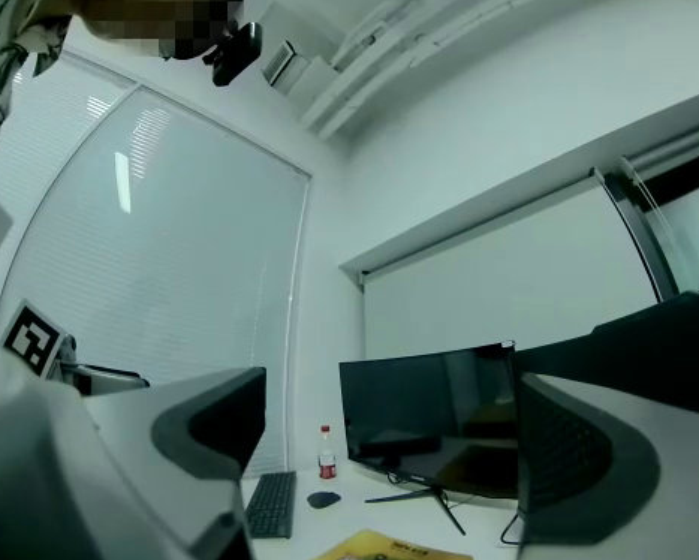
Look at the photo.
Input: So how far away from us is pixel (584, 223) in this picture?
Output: 523 millimeters
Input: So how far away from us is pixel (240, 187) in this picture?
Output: 1084 millimeters
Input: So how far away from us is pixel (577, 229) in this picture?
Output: 543 millimeters
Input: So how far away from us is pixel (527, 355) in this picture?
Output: 292 millimeters
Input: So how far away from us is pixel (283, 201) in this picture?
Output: 1240 millimeters
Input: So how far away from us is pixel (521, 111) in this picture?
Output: 643 millimeters
